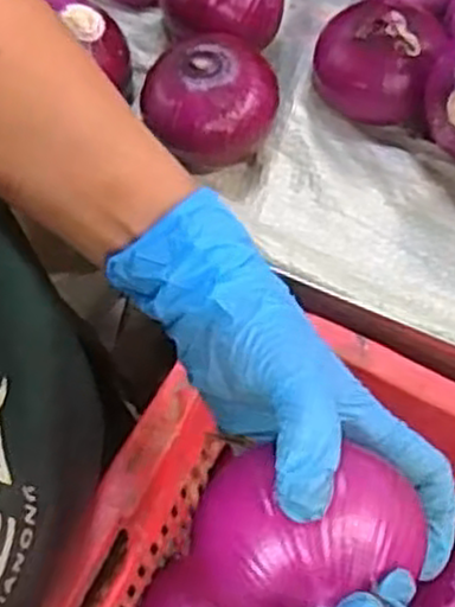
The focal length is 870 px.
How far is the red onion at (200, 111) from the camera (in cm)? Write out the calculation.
Opposite edges: (139, 102), (279, 102)
Actual size ≈ 9.0 cm
Size in pixels = 279 - 139 = 140 px
Distance from the camera = focal length * actual size / size in pixels = 870 * 9.0 / 140 = 55.9 cm
